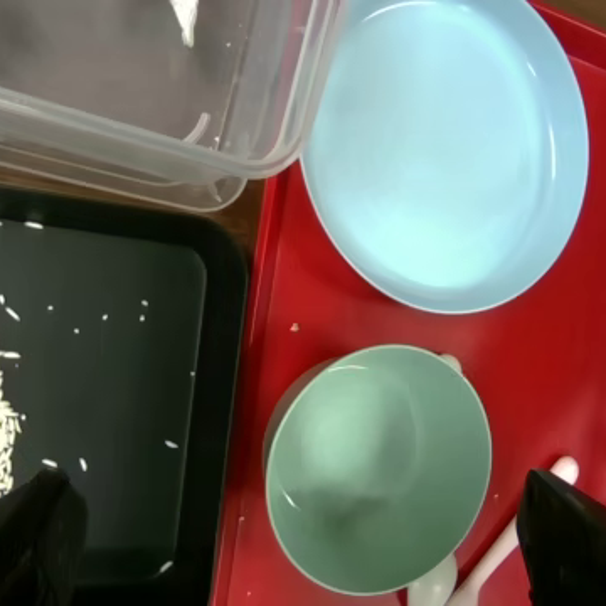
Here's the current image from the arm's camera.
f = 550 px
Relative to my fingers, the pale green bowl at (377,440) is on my right.
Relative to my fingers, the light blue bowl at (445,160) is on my right.
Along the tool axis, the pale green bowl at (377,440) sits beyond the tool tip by 16.9 centimetres.
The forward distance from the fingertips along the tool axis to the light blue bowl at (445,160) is 24.4 centimetres.
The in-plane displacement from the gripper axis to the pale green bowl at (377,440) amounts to 4.2 centimetres to the right and 12.9 centimetres down.
